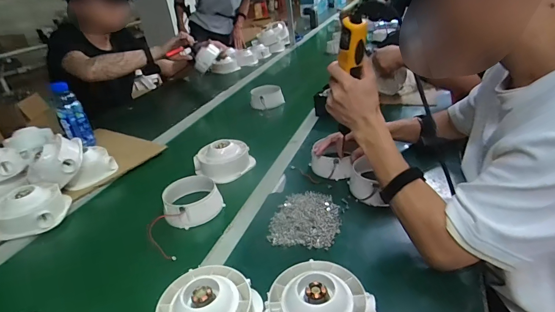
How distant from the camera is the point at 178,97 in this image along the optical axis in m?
1.662

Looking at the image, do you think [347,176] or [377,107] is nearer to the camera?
[377,107]

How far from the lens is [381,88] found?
46.16 inches

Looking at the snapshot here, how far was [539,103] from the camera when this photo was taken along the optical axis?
44.6 centimetres

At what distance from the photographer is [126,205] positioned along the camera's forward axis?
0.882 meters

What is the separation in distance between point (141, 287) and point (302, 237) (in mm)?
479

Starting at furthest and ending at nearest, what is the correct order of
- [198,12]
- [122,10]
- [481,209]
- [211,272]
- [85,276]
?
[198,12] → [122,10] → [85,276] → [211,272] → [481,209]

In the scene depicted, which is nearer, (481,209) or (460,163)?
(481,209)

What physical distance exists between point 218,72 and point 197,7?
0.682 m

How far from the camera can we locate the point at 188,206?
2.215ft

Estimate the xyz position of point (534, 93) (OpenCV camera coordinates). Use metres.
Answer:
(0.356, -0.087, 0.464)

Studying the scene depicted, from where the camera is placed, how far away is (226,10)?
6.790 feet

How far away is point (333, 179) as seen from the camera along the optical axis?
76.2 centimetres

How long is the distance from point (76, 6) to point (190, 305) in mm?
1326

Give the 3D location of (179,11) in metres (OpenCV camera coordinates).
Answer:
(-0.612, -0.903, 2.099)

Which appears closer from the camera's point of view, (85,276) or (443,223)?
(443,223)

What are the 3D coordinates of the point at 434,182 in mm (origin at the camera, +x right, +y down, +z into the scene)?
(333, 55, 711)

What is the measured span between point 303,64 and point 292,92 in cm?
19.2

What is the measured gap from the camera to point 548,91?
440 millimetres

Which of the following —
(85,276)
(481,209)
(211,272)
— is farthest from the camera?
(85,276)

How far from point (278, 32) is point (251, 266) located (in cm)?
168.3

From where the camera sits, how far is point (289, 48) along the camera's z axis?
2.026m

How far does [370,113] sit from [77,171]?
0.690m
